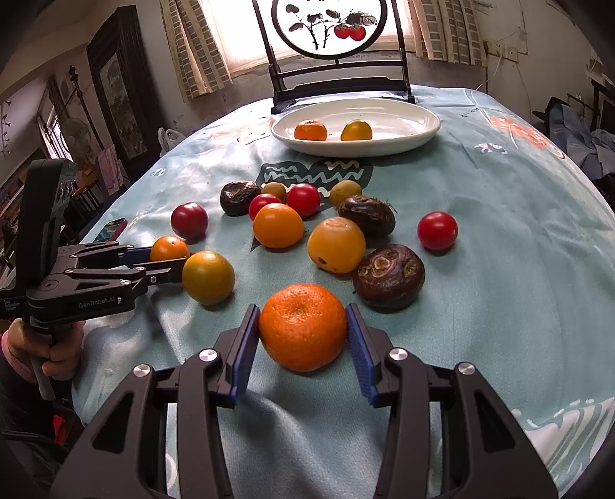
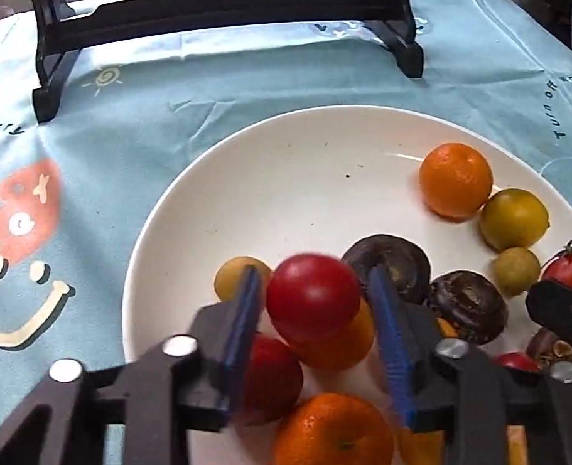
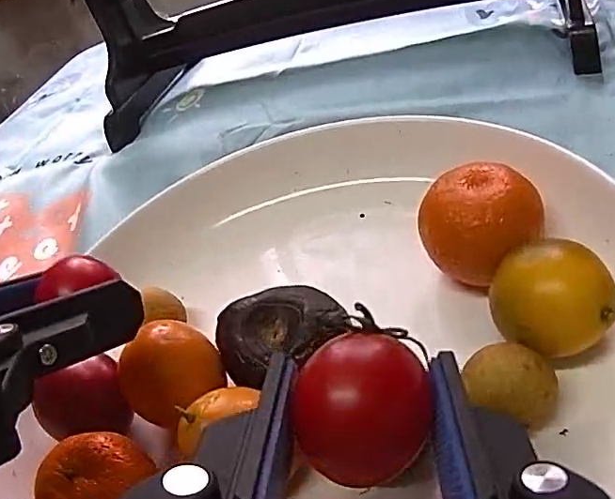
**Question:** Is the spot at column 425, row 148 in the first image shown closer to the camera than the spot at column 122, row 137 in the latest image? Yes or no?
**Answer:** Yes

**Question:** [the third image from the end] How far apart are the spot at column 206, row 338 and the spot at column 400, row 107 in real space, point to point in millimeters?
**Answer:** 446 mm

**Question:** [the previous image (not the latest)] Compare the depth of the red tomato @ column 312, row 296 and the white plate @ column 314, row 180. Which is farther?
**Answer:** The white plate

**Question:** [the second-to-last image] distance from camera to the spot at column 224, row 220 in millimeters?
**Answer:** 205 mm

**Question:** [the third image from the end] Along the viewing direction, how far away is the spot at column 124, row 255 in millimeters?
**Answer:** 174 mm

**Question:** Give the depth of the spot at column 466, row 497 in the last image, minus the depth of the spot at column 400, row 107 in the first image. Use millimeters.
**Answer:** -266 mm

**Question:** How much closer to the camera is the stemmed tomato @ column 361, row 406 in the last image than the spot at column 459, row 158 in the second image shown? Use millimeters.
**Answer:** 99 mm

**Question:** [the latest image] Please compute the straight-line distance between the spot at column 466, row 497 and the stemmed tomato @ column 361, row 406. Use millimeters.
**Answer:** 31 mm

